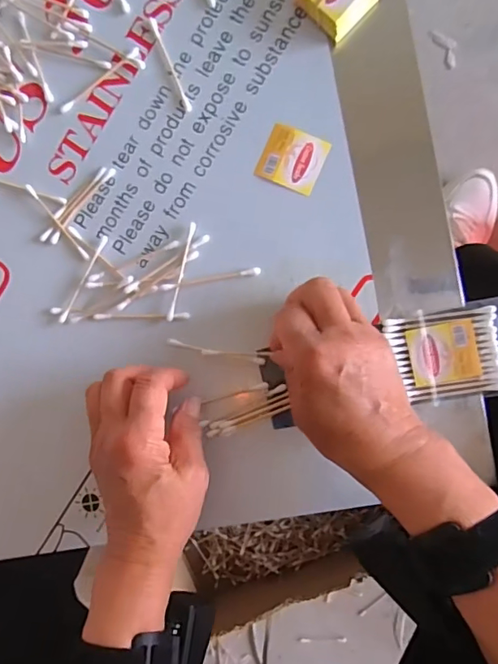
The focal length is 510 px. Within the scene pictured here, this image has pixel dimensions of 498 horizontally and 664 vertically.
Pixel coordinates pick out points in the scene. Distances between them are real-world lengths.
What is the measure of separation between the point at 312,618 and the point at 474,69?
88.5cm

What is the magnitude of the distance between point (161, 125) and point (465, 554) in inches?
13.68

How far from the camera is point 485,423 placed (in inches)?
13.89

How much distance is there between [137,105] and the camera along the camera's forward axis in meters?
0.390

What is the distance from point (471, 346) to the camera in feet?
1.146

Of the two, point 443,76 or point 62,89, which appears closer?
point 62,89

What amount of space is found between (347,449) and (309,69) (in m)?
0.269

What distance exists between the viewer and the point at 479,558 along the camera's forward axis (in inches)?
10.11

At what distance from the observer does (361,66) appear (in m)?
0.374

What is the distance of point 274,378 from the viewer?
0.368m

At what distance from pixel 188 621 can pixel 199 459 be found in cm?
10.9

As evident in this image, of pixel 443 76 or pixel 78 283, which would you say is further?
pixel 443 76

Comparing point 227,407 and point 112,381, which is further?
point 227,407

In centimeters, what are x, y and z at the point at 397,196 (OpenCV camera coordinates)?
(10.3, -9.3, 36.6)

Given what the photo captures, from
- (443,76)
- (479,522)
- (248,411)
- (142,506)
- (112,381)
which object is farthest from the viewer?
(443,76)

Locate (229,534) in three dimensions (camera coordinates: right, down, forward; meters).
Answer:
(-0.031, 0.317, 0.767)

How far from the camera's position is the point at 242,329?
37.7cm

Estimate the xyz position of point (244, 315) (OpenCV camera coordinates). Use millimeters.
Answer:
(-4, -12, 377)

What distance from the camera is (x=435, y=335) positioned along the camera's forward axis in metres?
0.354

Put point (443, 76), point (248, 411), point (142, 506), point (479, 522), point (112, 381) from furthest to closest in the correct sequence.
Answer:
point (443, 76) > point (248, 411) > point (112, 381) > point (142, 506) > point (479, 522)

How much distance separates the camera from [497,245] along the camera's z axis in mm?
799

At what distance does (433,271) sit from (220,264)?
0.490 ft

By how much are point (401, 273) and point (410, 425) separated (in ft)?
0.379
